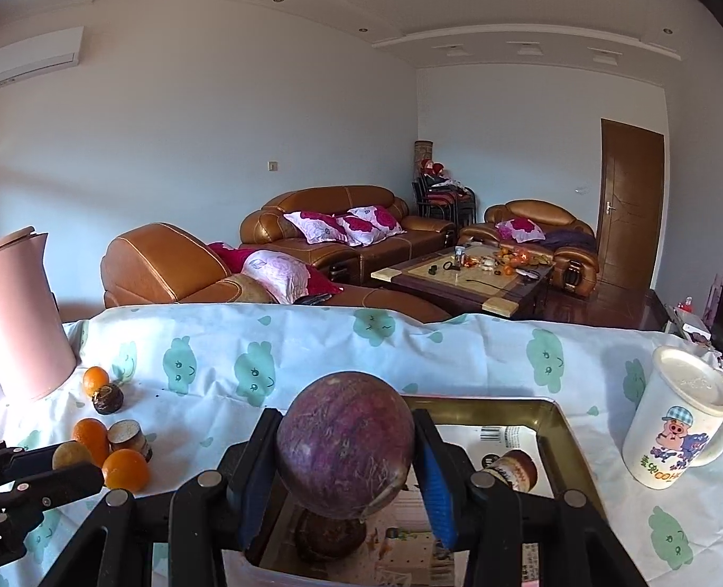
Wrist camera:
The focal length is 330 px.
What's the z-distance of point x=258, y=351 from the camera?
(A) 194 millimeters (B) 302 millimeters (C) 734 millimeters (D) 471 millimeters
B
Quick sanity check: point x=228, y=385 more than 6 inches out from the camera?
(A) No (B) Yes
B
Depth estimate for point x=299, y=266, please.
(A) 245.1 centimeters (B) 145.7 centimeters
B
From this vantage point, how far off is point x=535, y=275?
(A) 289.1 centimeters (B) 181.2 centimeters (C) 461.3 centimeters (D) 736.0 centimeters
B
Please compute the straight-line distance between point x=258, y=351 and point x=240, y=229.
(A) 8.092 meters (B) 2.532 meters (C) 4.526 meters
B
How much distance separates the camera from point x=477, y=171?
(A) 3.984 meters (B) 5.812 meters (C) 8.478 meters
A
